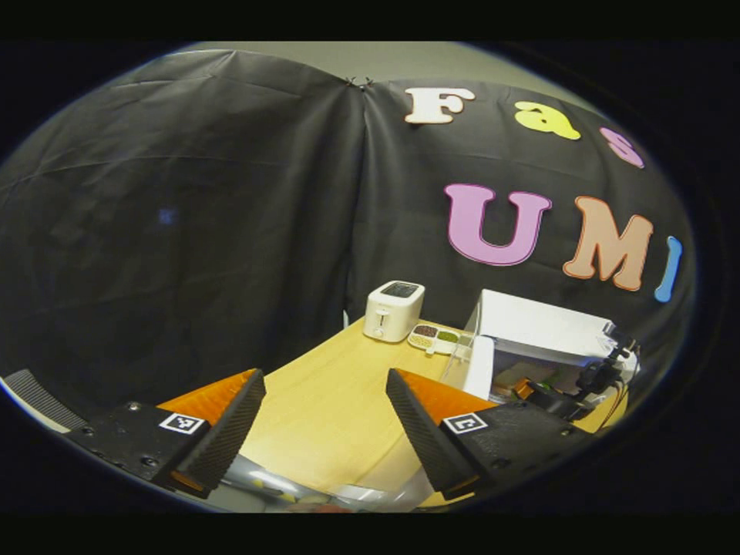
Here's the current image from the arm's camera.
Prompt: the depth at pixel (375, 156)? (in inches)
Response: ~30.4 in.

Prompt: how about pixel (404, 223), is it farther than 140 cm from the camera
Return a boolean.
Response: False

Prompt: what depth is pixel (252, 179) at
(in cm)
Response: ~50.4 cm.

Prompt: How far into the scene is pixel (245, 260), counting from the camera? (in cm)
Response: ~55.8 cm.

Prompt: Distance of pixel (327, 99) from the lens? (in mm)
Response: ~603 mm.

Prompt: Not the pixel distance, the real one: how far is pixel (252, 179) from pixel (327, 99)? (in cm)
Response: ~44.3 cm.

